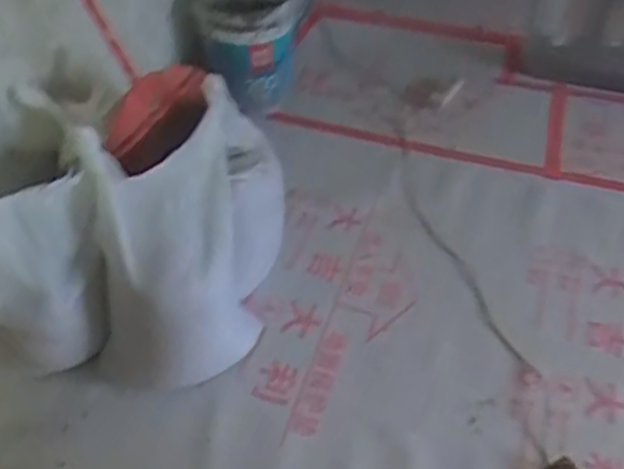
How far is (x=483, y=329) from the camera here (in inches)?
63.05

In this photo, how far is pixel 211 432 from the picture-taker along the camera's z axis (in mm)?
1460

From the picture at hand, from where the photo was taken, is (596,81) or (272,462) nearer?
(272,462)

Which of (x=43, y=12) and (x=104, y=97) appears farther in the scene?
(x=104, y=97)

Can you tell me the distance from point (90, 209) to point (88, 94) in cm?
39.5

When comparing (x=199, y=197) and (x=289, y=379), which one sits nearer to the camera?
(x=199, y=197)

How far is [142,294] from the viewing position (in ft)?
4.499

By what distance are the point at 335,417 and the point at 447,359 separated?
0.948 feet

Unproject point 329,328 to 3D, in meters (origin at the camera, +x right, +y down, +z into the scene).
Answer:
(0.040, 0.221, 1.592)

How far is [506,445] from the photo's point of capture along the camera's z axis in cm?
141.3

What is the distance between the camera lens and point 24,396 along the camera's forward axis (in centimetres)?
144.7

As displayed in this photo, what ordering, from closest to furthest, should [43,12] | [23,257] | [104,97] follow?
[23,257], [43,12], [104,97]

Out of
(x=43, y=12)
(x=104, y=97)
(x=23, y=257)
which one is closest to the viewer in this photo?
(x=23, y=257)

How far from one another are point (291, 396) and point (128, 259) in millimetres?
476

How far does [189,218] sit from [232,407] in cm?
42.9

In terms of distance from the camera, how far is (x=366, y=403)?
1.486m

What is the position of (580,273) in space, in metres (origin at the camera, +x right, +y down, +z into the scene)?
(0.665, 0.097, 1.673)

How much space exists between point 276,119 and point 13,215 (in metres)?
0.750

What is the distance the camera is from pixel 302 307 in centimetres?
164.0

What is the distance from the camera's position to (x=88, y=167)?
48.55 inches

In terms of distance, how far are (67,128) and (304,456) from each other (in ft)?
2.889

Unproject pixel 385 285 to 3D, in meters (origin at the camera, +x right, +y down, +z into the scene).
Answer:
(0.177, 0.124, 1.638)

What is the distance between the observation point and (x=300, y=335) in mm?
1619
